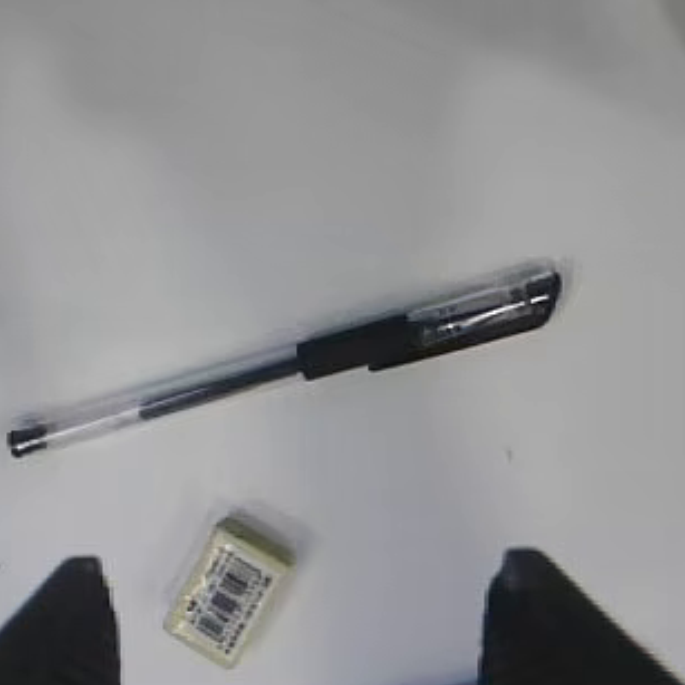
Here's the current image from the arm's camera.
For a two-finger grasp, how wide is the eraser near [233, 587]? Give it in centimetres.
It measures about 2.2 cm.
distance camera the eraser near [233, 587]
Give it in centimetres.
Its depth is about 28.3 cm.
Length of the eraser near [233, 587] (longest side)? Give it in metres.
My estimate is 0.035 m.
